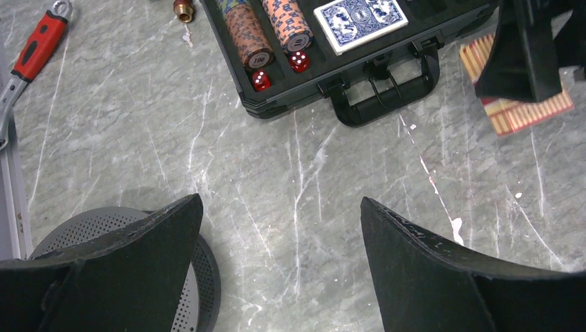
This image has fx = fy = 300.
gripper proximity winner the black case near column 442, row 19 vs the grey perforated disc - The grey perforated disc.
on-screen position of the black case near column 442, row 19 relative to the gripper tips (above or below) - Above.
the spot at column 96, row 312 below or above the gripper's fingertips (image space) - Below.
